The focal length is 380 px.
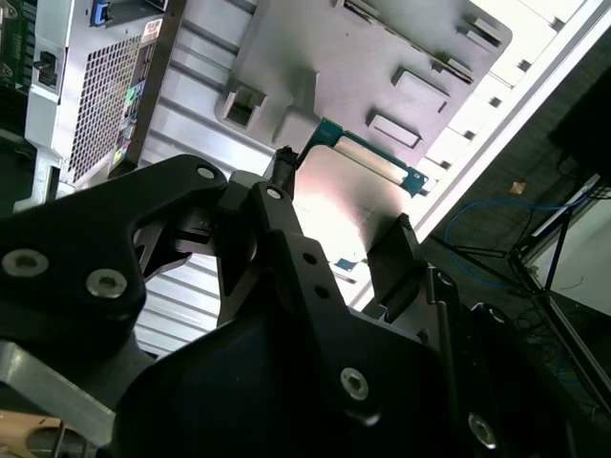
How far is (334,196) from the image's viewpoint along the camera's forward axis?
0.146m

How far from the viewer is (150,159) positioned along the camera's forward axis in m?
0.425

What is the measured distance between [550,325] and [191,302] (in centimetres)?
110.1

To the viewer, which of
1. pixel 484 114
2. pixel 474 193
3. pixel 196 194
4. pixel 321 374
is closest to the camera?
pixel 321 374

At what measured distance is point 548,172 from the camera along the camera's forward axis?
51.82 inches

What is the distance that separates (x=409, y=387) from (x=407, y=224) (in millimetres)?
83

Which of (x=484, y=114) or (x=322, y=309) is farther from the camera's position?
(x=484, y=114)

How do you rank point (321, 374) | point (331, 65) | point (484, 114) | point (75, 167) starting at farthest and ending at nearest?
1. point (484, 114)
2. point (331, 65)
3. point (75, 167)
4. point (321, 374)

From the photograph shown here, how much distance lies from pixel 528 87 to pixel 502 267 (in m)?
1.312

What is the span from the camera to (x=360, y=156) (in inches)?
5.77

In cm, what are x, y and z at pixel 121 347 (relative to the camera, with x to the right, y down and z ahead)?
(-3.2, 2.1, 6.6)

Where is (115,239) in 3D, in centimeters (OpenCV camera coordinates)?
(-3.6, 0.2, 7.2)

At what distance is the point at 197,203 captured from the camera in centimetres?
10.2

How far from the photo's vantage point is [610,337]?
5.309ft

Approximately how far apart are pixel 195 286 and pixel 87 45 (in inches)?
14.44

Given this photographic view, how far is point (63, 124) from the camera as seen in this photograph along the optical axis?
0.235 meters

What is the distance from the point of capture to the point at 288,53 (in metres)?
0.352

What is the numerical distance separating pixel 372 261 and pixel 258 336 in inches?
3.47

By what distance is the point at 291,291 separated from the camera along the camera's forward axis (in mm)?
79

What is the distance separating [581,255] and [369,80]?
4.571 ft

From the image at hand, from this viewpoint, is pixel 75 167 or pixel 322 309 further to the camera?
pixel 75 167

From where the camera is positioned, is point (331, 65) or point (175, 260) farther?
point (331, 65)

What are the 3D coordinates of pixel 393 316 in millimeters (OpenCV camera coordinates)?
(30, 30, 127)
